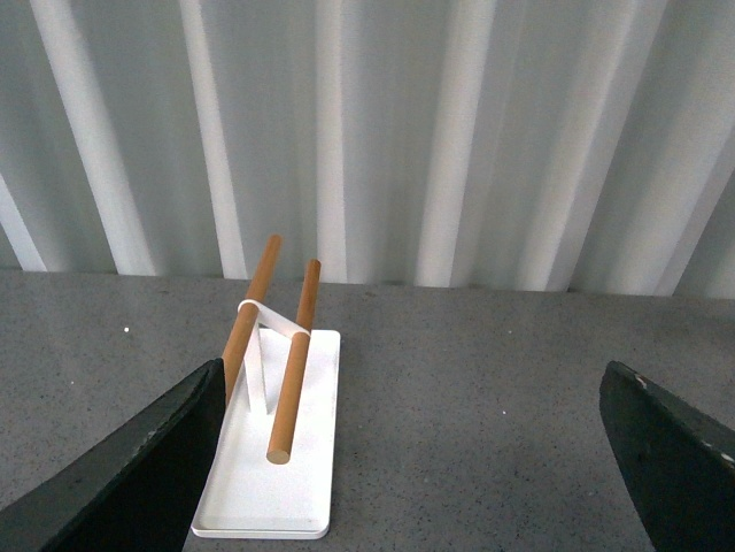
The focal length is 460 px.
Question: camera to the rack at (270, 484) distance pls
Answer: 39.2 cm

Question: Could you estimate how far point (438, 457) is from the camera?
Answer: 42.4 cm

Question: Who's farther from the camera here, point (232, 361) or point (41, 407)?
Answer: point (41, 407)

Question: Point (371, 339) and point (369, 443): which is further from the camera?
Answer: point (371, 339)

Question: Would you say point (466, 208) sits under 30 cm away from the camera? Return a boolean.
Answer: false

